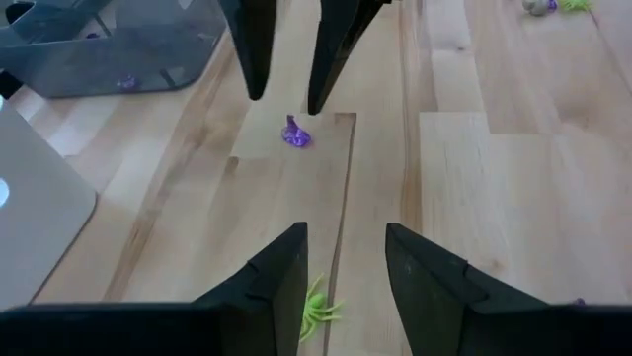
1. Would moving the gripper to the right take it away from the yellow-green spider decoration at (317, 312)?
Yes
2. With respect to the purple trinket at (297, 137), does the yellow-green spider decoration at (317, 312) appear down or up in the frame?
Down
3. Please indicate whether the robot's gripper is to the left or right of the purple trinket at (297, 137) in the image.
Right
